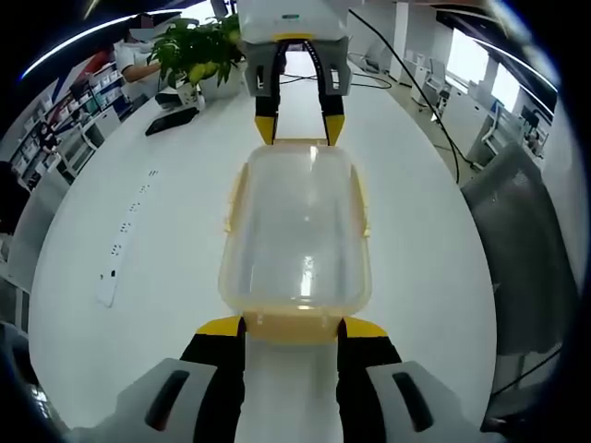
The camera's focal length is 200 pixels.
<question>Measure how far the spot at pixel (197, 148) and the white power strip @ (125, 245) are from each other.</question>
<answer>22.6 cm</answer>
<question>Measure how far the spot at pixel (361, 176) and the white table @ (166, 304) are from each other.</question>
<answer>31.2 cm</answer>
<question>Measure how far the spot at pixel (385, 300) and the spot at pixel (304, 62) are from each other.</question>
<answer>113.6 cm</answer>
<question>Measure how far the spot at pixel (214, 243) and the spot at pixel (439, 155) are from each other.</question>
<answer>46.0 cm</answer>
